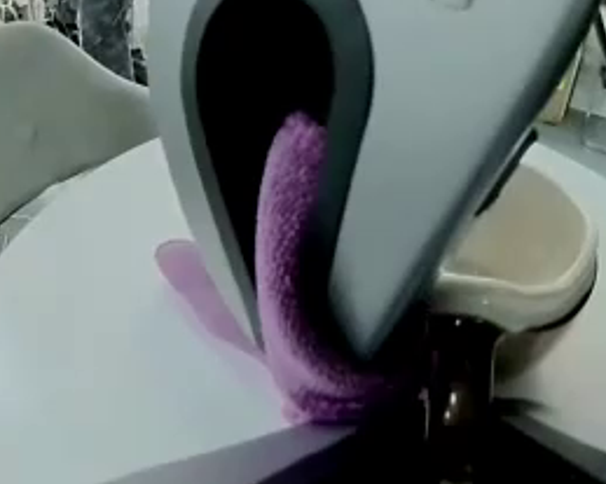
1. What's the distance between point (469, 22) and point (225, 242)?
A. 88 millimetres
B. 61 millimetres
A
2. What's the straight distance from point (368, 94) over to the cloth at (295, 274)?
A. 219 millimetres
B. 47 millimetres
C. 101 millimetres
D. 21 millimetres
B
3. Please tell me the depth of the cloth at (295, 274) as seen from the camera.
A. 167 millimetres
B. 90 millimetres
B
